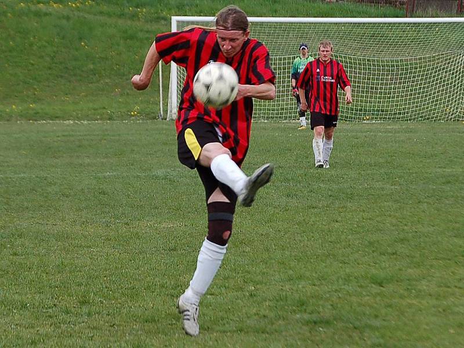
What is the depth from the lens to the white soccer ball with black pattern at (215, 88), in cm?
771.9
